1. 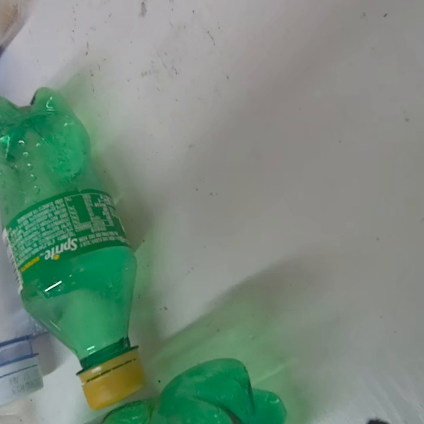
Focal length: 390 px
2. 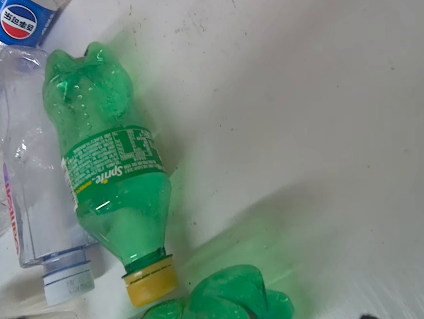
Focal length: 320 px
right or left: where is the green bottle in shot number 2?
left

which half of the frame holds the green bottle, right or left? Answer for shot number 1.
left

